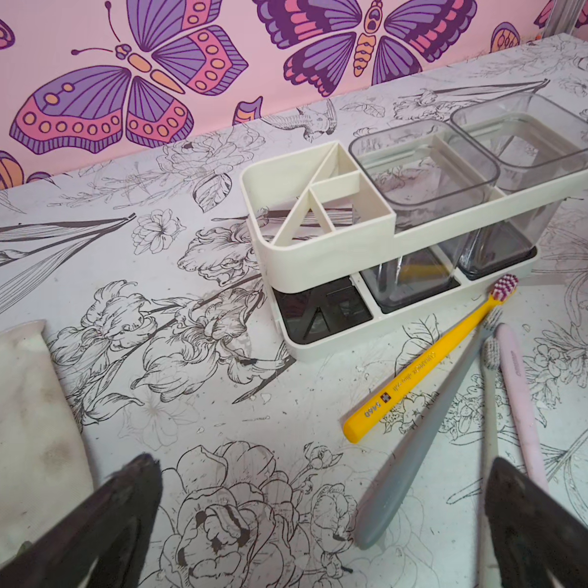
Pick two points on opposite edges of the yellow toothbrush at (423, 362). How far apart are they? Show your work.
Actual size ≈ 18.1 cm
Edge pixels: (346, 437), (514, 276)
Size in the image = √((514 − 346)² + (437 − 276)²) = 233 px
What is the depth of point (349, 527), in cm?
19.0
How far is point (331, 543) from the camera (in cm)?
18.7
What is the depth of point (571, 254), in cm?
29.9
